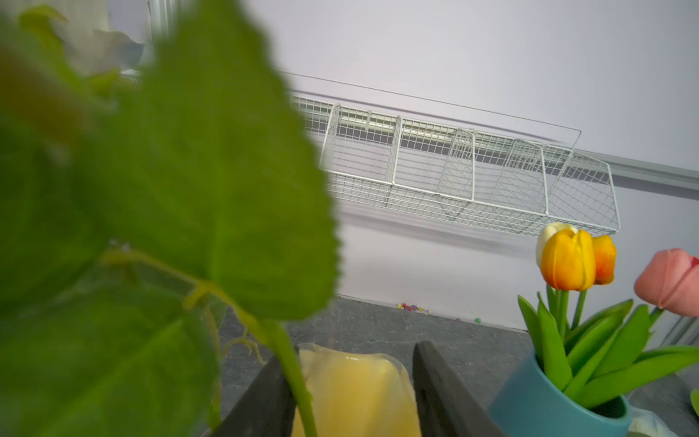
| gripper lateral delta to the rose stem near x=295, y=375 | Left: 1.9 cm |
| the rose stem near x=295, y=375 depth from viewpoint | 8.2 cm |
